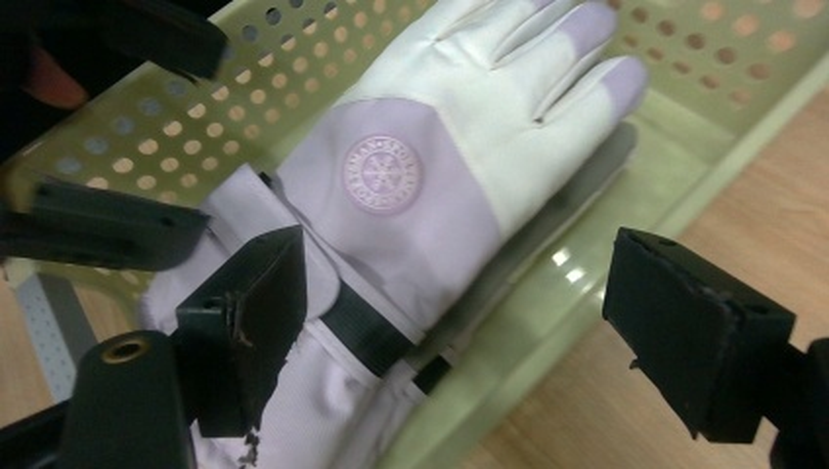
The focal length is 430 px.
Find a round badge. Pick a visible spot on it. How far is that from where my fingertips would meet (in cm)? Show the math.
Where the fingertips would meet: pixel (447, 258), depth ~ 11.2 cm
Round badge: pixel (382, 172), depth ~ 15.8 cm
Ahead = object depth - fingertip depth = 15.8 - 11.2 = 4.6 cm
Right of the fingertips ~ -2.1 cm
Down from the fingertips ~ -2.9 cm
Distance = sqrt(ahead**2 + right**2 + down**2) = sqrt(4.6**2 + (-2.1)**2 + (-2.9)**2) = 5.8 cm
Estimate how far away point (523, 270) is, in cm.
18.5
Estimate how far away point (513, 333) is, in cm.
19.3
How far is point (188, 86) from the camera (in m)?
0.21
